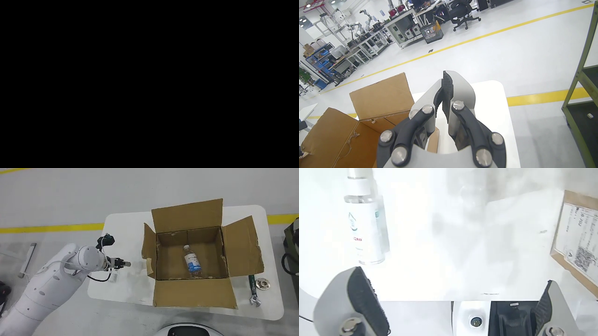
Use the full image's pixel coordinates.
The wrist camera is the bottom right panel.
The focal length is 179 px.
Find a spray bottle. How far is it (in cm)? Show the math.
Pixel: (362, 212)
Edges: (347, 211), (378, 205)
Span in the image = √((378 - 347)² + (211 - 205)²) = 32 px
True span ≈ 3.9 cm
Depth = focal length × true span / span in the image = 179 × 3.9 / 32 = 21.8 cm
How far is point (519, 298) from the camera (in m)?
0.369
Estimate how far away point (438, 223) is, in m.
0.273
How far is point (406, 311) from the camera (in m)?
1.184
